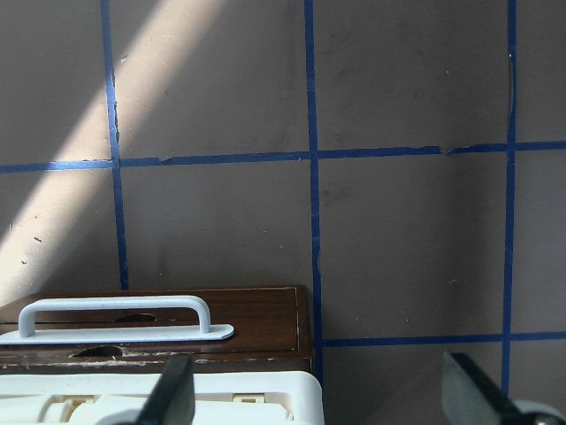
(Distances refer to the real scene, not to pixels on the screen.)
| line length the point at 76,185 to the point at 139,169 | 8.1 centimetres |
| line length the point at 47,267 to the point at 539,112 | 62.7 centimetres |
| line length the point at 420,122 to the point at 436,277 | 18.8 centimetres |
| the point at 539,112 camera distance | 48.0 centimetres |
